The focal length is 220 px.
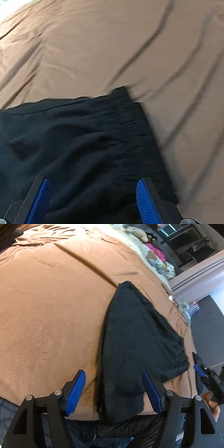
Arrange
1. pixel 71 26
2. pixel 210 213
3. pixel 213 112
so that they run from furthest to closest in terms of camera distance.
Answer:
pixel 71 26
pixel 213 112
pixel 210 213

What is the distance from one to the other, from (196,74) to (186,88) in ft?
0.10

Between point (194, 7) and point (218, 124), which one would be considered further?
point (194, 7)

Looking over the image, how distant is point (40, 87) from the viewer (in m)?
0.40

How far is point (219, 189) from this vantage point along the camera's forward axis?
0.16m

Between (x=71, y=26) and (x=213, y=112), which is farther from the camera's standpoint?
(x=71, y=26)

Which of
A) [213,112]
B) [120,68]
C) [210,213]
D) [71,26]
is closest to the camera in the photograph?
[210,213]

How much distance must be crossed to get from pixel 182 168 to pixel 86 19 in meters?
0.45

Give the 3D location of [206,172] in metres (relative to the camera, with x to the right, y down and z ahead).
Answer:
(0.086, 0.053, 0.179)

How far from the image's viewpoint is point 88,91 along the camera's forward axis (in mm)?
334

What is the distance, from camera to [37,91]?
0.39 m

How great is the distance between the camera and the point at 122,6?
0.49 meters

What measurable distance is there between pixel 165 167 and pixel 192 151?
3.1cm

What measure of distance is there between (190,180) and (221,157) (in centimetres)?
3.7

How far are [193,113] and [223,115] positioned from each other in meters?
0.04

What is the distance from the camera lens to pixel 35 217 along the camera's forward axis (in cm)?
8.1

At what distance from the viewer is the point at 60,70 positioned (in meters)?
0.41

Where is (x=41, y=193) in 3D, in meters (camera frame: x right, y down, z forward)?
(-0.033, 0.039, 0.096)

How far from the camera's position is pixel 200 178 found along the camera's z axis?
176 millimetres

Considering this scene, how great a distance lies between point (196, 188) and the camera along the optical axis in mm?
171

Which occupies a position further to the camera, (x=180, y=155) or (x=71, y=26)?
(x=71, y=26)

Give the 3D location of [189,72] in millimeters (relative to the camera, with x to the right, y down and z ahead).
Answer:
(105, -54, 278)

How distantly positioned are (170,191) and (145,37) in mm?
289
